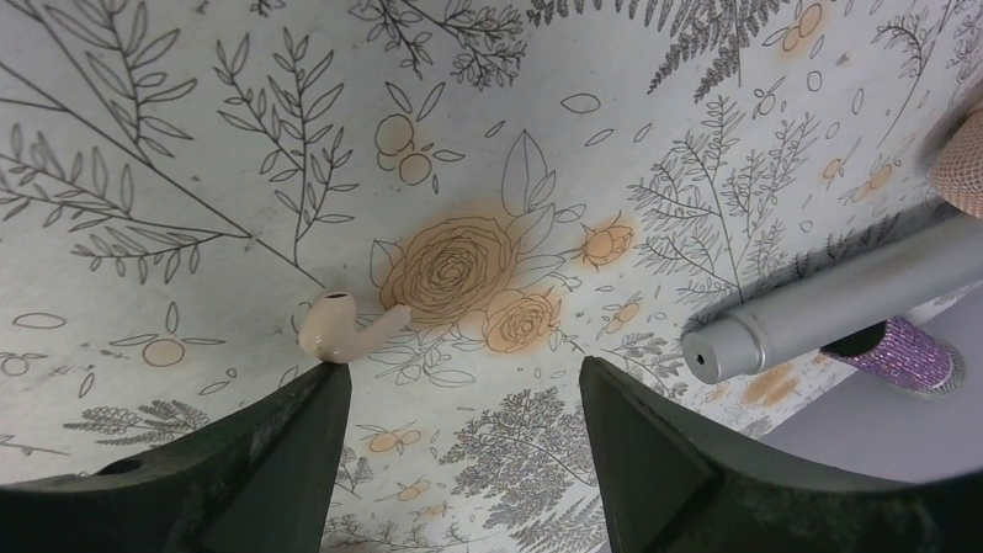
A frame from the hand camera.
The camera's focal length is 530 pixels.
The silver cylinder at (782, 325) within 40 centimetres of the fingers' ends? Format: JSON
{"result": true}
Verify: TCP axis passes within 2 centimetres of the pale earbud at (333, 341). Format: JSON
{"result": false}
